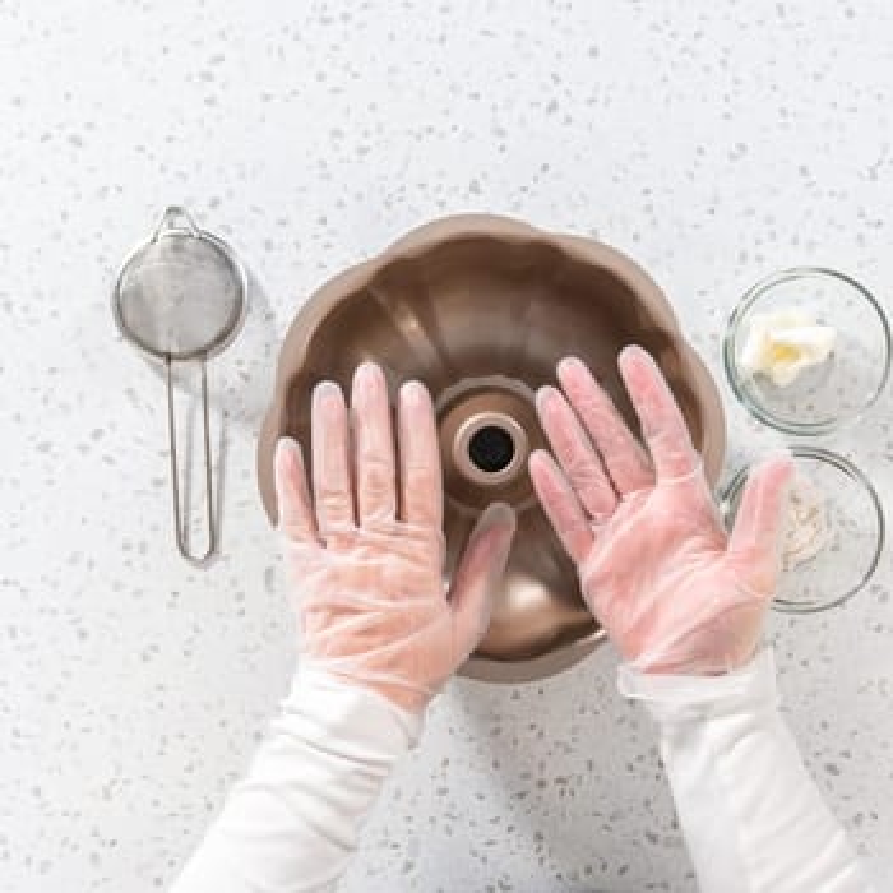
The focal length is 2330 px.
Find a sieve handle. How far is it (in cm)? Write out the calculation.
Location: (202, 465)
Opposite edges: (167, 355), (197, 562)
Span in pixels = sqrt((197 - 167)^2 + (562 - 355)^2) = 209 px
Actual span: about 11.4 cm
Distance = focal length * actual span / span in pixels = 2330 * 11.4 / 209 = 127.1 cm
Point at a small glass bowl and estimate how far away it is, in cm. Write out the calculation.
Location: (820, 381)
Opposite edges: (789, 432), (838, 274)
Span in pixels = sqrt((838 - 789)^2 + (432 - 274)^2) = 165 px
Actual span: about 9.0 cm
Distance = focal length * actual span / span in pixels = 2330 * 9.0 / 165 = 127.1 cm
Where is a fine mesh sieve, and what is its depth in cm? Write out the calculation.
Location: (182, 327)
Opposite edges: (177, 207), (195, 560)
Span in pixels = sqrt((195 - 177)^2 + (560 - 207)^2) = 353 px
Actual span: about 19.2 cm
Distance = focal length * actual span / span in pixels = 2330 * 19.2 / 353 = 126.7 cm
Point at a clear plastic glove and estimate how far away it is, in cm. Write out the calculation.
Location: (381, 544)
Opposite edges: (353, 376), (417, 713)
Span in pixels = sqrt((417 - 353)^2 + (713 - 376)^2) = 343 px
Actual span: about 17.5 cm
Distance = focal length * actual span / span in pixels = 2330 * 17.5 / 343 = 118.9 cm
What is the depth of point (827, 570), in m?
1.273
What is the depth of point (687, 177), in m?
1.281
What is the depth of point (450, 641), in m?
1.188
